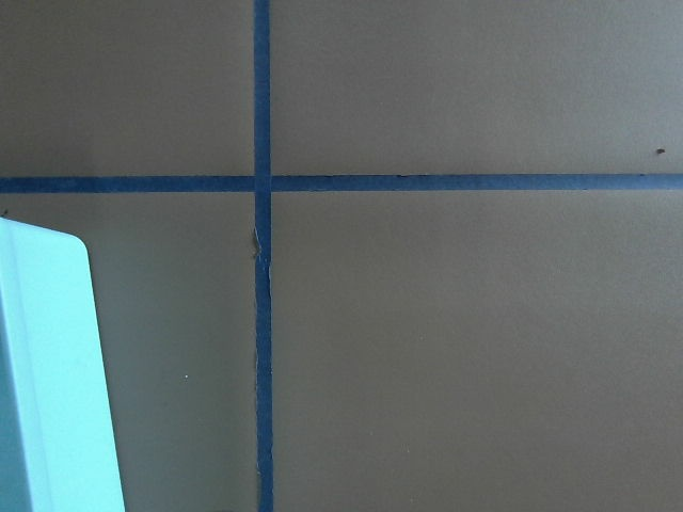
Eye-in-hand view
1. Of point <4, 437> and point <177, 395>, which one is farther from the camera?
point <177, 395>
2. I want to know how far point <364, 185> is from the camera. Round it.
31 centimetres
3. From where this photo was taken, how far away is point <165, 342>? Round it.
31 centimetres
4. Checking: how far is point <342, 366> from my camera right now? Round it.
31 centimetres
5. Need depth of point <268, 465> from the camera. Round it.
31 centimetres
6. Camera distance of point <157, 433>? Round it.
31 centimetres
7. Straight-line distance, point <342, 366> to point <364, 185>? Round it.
12 centimetres
